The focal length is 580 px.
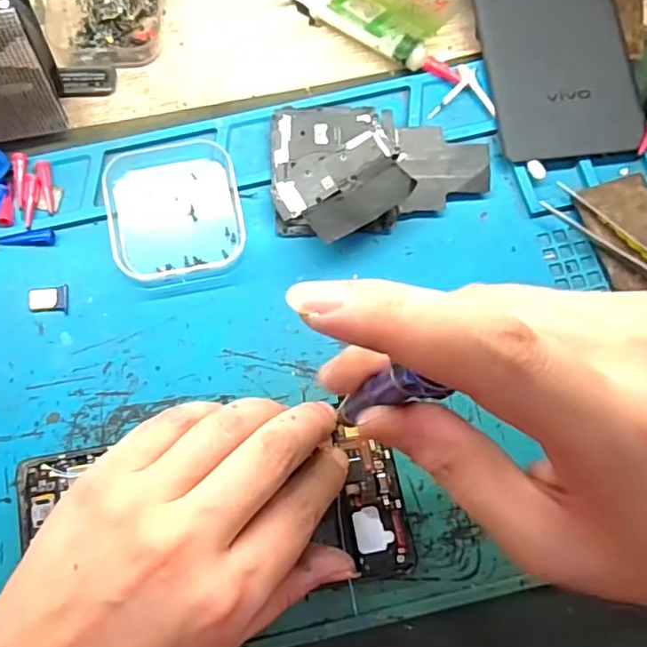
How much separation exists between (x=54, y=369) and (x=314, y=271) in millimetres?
133

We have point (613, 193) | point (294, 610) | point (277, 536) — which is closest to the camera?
point (277, 536)

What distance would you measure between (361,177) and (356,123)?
0.031m

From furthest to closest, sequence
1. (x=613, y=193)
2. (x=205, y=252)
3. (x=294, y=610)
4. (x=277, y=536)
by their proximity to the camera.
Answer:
(x=613, y=193), (x=205, y=252), (x=294, y=610), (x=277, y=536)

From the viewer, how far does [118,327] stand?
0.268 metres

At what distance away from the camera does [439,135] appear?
30.1cm

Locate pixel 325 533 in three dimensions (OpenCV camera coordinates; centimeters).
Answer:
(-0.2, 8.9, 25.2)

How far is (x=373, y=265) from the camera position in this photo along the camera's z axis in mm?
292

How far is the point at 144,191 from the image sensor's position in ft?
0.909

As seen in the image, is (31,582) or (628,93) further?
(628,93)

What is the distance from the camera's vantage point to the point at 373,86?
0.311 metres

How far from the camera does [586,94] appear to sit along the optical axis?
31.6cm

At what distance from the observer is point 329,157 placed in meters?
0.291

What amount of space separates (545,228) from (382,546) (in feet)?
0.561

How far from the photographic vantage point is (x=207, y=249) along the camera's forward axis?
0.918 ft

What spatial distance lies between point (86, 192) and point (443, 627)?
25.7 cm

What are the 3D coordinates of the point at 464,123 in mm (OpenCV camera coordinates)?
(68, -102, 311)

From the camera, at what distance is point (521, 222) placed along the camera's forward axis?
305mm

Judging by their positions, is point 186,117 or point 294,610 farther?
point 186,117

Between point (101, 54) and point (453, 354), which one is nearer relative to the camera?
point (453, 354)

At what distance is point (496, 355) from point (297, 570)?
127 millimetres

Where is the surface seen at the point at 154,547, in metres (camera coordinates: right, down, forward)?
(-0.055, 0.071, 0.181)

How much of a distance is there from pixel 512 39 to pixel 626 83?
0.060m
